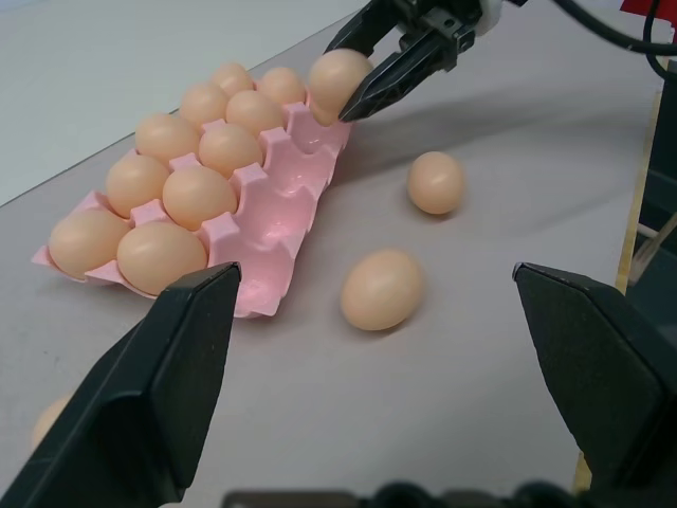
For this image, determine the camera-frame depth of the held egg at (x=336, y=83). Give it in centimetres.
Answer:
The camera is 26.0cm from the held egg at (x=336, y=83).
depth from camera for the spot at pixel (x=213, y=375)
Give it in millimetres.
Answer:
About 81mm from the camera.
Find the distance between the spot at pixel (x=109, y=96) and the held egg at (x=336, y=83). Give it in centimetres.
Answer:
It's about 25.1cm.
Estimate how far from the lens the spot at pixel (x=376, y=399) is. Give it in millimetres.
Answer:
Close to 190mm.
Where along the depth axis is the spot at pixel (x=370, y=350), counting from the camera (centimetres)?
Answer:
Looks like 20.7cm.
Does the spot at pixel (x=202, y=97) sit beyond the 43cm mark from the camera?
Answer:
no
